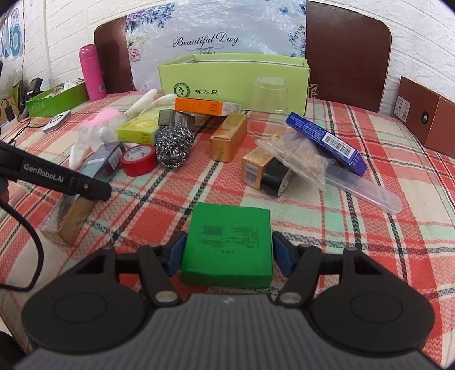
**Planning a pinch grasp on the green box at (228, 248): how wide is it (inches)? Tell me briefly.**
About 2.1 inches.

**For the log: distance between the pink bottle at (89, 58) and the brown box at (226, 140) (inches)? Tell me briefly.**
My estimate is 23.6 inches.

